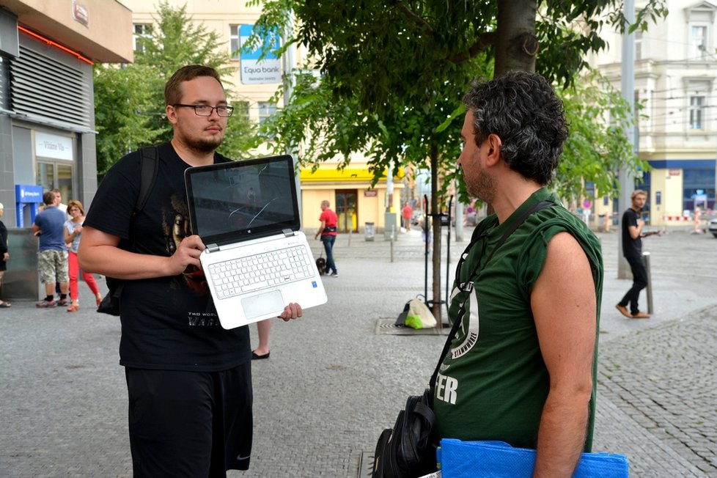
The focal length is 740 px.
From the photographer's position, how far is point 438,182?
1080 centimetres

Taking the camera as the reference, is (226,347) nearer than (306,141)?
Yes

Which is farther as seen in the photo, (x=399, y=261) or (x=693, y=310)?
(x=399, y=261)

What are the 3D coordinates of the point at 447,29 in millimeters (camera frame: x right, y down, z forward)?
(627, -1474, 5219)

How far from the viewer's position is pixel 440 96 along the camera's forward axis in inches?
319

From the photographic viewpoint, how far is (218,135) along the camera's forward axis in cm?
276

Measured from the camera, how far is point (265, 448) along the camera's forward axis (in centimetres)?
479

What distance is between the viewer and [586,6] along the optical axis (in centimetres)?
526

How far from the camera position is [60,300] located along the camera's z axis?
11938mm

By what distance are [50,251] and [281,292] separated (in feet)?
33.5

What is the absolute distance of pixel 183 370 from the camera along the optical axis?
2.55 metres

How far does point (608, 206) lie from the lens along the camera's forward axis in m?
48.9

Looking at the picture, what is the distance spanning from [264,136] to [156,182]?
313 inches

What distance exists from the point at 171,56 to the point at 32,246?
1621 cm

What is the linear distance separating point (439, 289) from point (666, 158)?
41.6 metres

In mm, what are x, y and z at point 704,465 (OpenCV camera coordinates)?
(2139, 1404, 4586)

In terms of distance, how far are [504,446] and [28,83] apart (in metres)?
15.2

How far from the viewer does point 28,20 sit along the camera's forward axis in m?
14.4

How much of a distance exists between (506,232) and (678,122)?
50318mm

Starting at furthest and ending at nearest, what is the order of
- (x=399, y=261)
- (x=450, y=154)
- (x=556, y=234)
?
(x=399, y=261) → (x=450, y=154) → (x=556, y=234)

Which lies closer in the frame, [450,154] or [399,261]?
[450,154]

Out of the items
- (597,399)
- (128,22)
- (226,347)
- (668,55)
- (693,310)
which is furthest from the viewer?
(668,55)

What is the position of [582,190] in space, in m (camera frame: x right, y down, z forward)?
(3.09, -0.66, 10.23)
